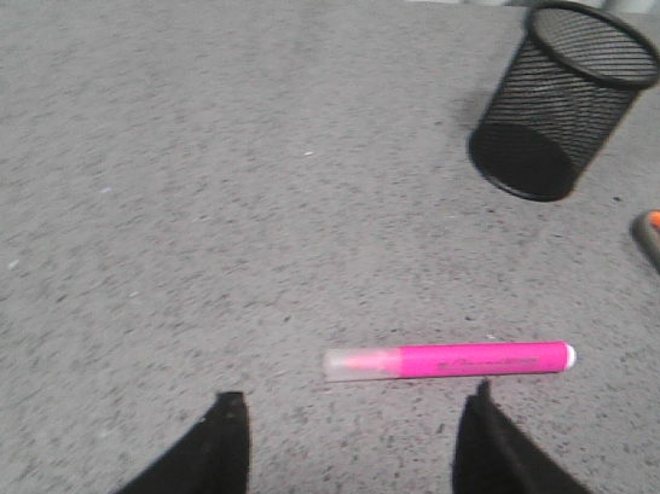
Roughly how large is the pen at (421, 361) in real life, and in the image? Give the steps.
Physical size ≈ 13.0 cm
Opposite edges: (323, 365), (574, 355)
Size in pixels = √((574 − 323)² + (365 − 355)²) = 251 px
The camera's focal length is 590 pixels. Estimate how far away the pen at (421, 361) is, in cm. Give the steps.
Depth = focal length × physical size / size in pixels = 590 × 13.0 / 251 = 30.6 cm
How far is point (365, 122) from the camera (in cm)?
41.2
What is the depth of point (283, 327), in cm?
29.1
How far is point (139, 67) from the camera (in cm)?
39.0
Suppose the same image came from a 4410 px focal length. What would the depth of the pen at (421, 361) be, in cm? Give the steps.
Depth = focal length × physical size / size in pixels = 4410 × 13.0 / 251 = 228.4 cm
